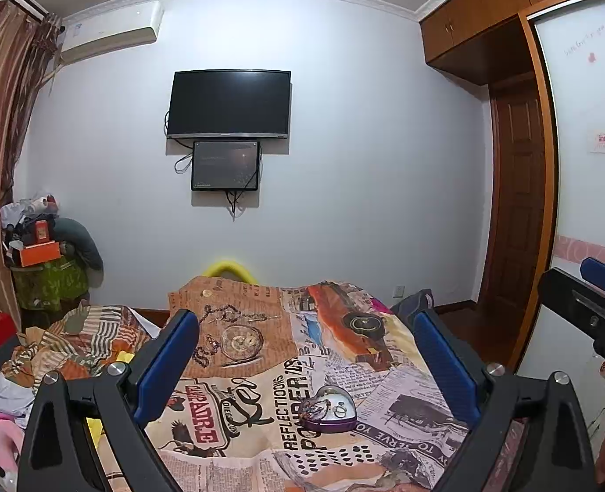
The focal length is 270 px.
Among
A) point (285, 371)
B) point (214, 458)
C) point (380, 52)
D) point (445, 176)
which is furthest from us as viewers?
point (445, 176)

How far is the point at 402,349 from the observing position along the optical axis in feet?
2.590

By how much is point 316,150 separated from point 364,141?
1.101 feet

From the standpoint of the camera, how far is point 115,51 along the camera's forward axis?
1.160 metres

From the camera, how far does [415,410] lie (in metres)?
0.397

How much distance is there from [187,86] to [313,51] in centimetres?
84.8

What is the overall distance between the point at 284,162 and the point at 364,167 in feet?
1.725

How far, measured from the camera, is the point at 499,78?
1443 mm

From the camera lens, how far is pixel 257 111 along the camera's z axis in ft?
4.620

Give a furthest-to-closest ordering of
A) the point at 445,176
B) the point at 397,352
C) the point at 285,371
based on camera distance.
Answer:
1. the point at 445,176
2. the point at 397,352
3. the point at 285,371

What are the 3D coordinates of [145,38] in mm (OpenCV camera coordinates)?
(-1064, -1372, 1173)

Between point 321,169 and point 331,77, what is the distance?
2.080 feet

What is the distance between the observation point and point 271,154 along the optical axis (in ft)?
5.073

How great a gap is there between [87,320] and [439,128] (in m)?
2.477

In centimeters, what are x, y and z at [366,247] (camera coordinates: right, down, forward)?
(42.8, 1.4, 178.7)

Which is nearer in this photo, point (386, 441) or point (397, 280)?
point (386, 441)

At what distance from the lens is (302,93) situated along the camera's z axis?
4.925 feet

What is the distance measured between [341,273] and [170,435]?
5.088 ft

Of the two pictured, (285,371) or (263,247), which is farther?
(263,247)

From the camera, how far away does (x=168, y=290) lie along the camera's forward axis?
1.579 m

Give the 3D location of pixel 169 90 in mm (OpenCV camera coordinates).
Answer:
(-837, -962, 1332)

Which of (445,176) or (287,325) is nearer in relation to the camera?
(287,325)

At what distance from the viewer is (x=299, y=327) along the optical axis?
2.631 feet
